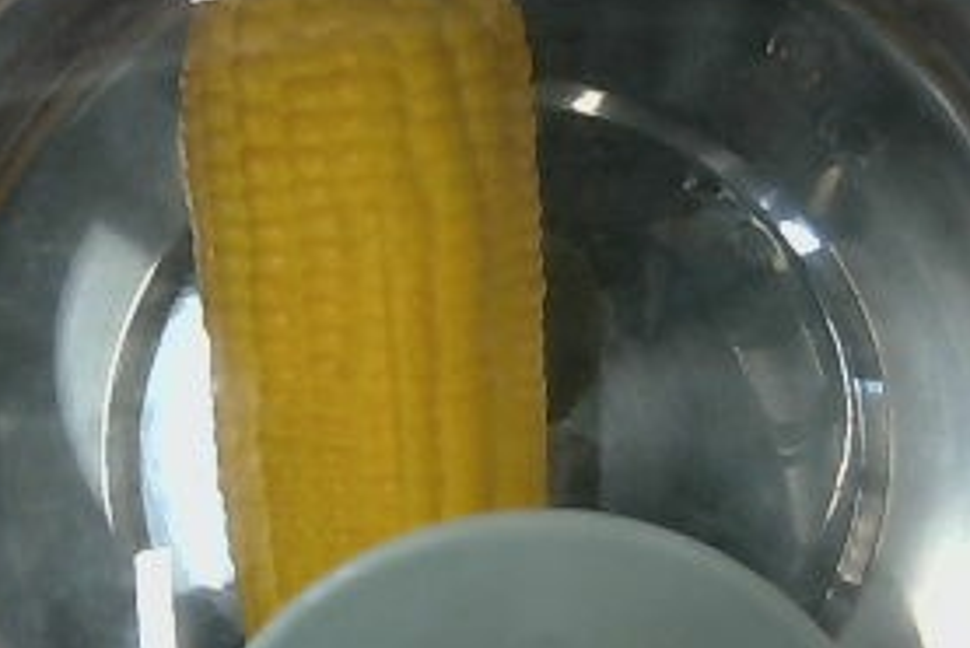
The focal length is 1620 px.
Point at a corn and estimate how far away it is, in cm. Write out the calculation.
Location: (355, 92)
Endpoints: (202, 293), (537, 258)
Size in the image = √((537 − 202)² + (293 − 258)²) = 337 px
Actual size ≈ 4.7 cm
Distance from the camera = focal length × actual size / size in the image = 1620 × 4.7 / 337 = 22.6 cm
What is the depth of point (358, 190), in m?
0.214
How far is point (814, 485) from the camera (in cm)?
28.5
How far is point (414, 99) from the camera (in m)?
0.212
